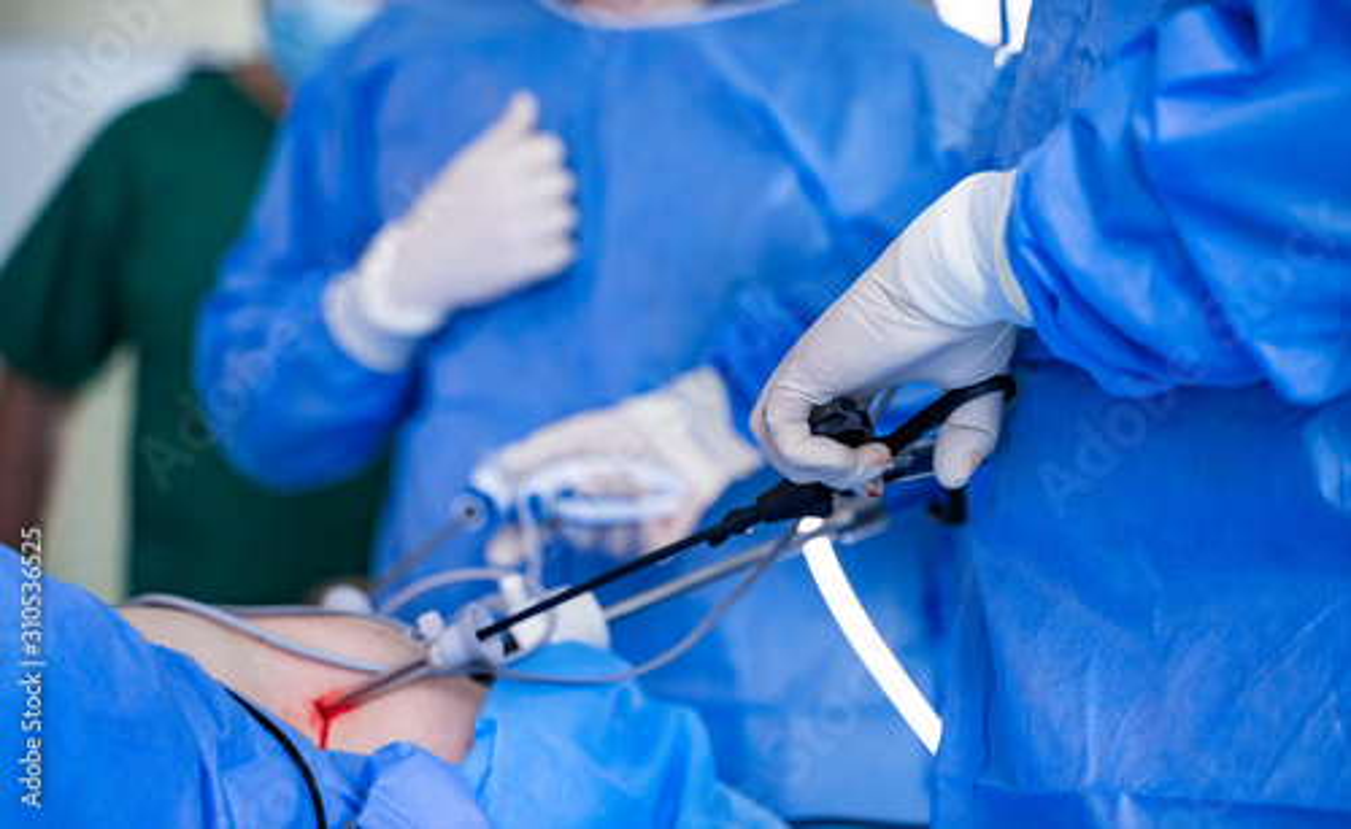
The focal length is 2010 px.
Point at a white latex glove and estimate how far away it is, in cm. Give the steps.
Location: (906, 341)
Edges: (795, 479), (1014, 174)
Size in the image = √((1014 - 795)² + (479 - 174)²) = 375 px
True size ≈ 18.0 cm
Distance = focal length × true size / size in the image = 2010 × 18.0 / 375 = 96.5 cm
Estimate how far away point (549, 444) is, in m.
1.34
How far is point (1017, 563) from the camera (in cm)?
99.6
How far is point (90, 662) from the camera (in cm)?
87.6
